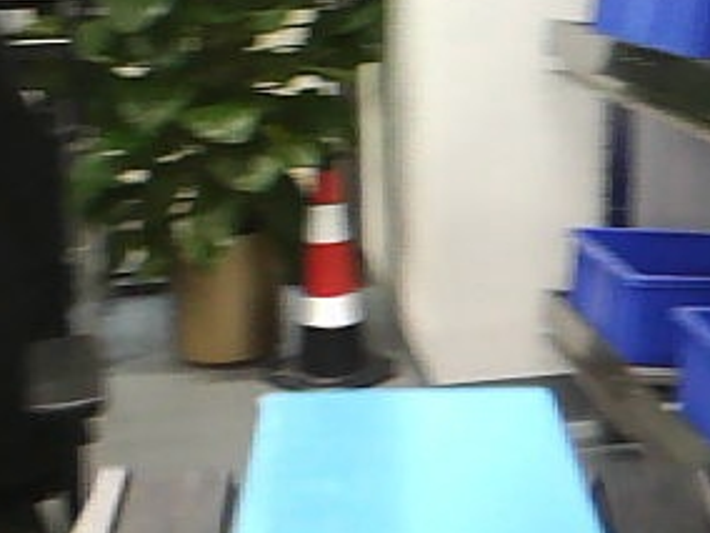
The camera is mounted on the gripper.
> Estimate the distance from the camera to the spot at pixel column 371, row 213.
3.03 m.
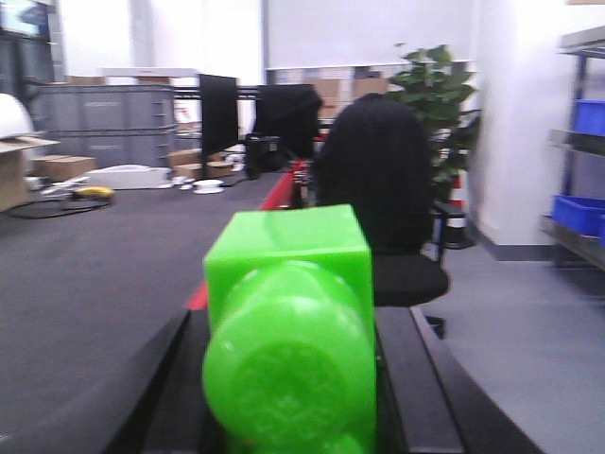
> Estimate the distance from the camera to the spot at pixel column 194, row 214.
1.54 m.
